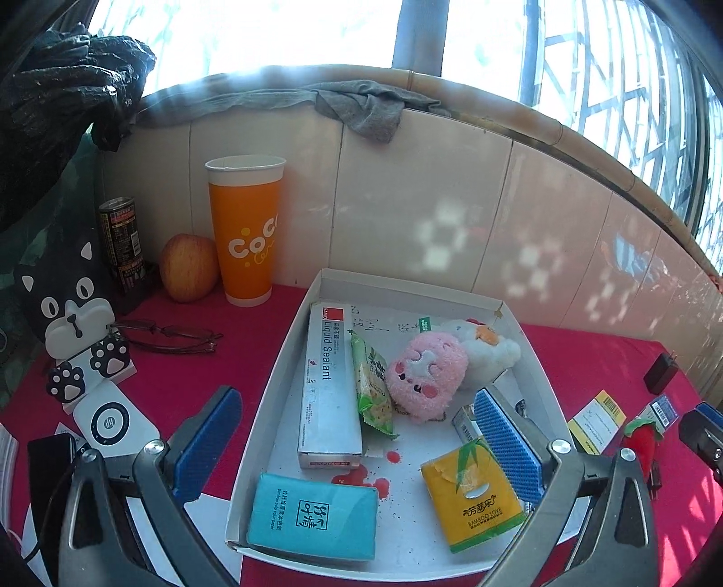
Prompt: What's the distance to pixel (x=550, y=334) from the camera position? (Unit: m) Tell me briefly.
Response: Looking through the camera, pixel (x=550, y=334) is about 0.371 metres away.

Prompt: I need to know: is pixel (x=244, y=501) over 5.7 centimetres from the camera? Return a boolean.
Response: true

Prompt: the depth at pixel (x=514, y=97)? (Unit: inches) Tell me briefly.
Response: Pixel (x=514, y=97) sits 13.3 inches from the camera.

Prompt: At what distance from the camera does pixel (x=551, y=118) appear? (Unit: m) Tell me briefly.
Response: Looking through the camera, pixel (x=551, y=118) is about 0.243 metres away.

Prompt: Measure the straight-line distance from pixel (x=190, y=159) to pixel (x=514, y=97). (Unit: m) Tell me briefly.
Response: The straight-line distance between pixel (x=190, y=159) and pixel (x=514, y=97) is 0.539 metres.

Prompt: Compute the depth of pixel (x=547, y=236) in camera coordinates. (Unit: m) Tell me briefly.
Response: From the lens, pixel (x=547, y=236) is about 0.310 metres away.

